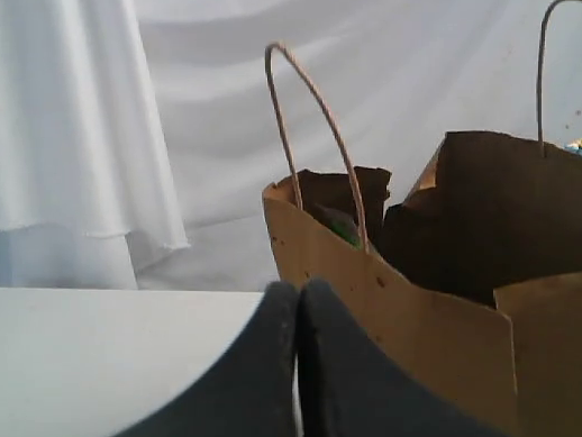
Question: From the camera, how far is the brown paper bag at (x=440, y=331)?
Answer: about 10.1 in

Question: Tell me the distance from the viewpoint to the point at (x=51, y=263).
Answer: about 34.8 in

Question: Calculate the distance from the point at (x=575, y=20) to the brown paper bag at (x=440, y=331).
Answer: about 27.3 in

Question: Can you tell how far the point at (x=94, y=44) is from the camera?
Answer: about 29.7 in

